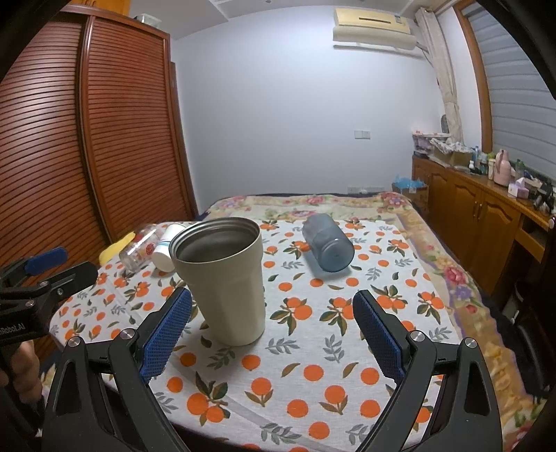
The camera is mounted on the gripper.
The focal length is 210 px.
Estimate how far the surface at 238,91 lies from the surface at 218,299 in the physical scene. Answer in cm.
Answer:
237.1 cm
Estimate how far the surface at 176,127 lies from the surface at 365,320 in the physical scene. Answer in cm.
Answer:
154.9 cm
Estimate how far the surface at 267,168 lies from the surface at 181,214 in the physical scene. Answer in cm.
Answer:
122.3 cm
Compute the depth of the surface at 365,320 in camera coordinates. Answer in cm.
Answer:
9.3 cm
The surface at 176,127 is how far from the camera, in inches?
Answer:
49.1 in
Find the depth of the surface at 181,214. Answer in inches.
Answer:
54.5 in
